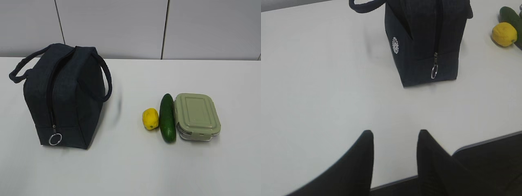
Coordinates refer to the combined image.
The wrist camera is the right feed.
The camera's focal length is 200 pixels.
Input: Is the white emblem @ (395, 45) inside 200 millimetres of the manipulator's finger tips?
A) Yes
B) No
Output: B
